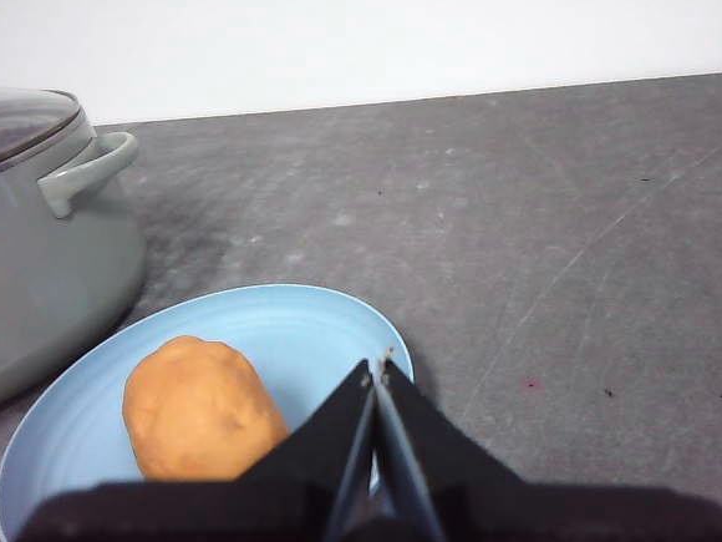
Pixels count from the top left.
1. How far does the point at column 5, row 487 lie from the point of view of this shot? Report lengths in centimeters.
25.9 cm
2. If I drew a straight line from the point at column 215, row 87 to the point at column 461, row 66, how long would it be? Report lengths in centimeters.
35.1 cm
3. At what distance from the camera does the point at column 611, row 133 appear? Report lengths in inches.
21.4 in
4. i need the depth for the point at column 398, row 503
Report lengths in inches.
3.9 in
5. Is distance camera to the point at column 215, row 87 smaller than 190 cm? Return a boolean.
true
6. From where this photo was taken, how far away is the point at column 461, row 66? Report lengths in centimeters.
72.3 cm
